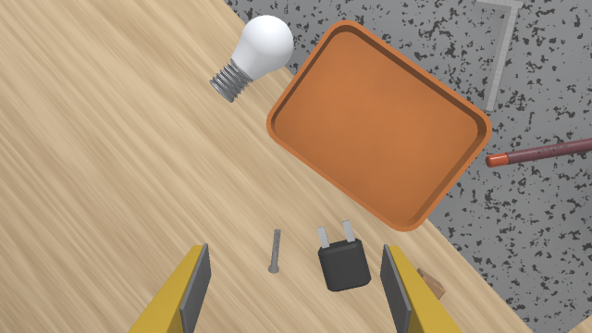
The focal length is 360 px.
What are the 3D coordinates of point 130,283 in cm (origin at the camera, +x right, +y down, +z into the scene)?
(-15.6, 11.1, 33.8)

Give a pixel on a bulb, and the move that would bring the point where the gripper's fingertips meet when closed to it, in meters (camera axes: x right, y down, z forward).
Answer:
[254, 55], offset (-0.031, -0.124, 0.114)

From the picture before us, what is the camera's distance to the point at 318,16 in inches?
11.78

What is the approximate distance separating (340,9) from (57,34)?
259mm

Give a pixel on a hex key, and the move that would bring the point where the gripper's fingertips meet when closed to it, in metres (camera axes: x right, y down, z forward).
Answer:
[501,46], offset (0.159, -0.133, 0.120)

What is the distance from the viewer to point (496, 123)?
0.288 meters

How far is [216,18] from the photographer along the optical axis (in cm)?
31.1

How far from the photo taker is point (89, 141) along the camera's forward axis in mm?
334

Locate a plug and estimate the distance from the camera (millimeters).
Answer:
[343,261], 289 millimeters

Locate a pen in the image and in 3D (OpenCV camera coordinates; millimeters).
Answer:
(539, 153), at (188, -10, 277)

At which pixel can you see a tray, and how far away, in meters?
(377,126), 0.297 meters

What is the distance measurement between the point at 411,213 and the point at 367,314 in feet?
0.319

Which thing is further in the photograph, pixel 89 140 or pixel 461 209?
pixel 89 140

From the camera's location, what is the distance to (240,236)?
12.68 inches

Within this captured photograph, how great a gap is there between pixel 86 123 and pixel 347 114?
0.240 meters

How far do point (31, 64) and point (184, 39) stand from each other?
0.496 ft

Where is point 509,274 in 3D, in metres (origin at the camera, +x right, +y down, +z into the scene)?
(0.176, 0.089, 0.295)

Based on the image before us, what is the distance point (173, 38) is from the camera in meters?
0.317

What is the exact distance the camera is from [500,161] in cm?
28.0

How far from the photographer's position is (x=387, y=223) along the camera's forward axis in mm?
284

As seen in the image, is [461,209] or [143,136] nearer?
[461,209]

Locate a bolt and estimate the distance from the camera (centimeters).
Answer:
(275,252), 31.1 centimeters
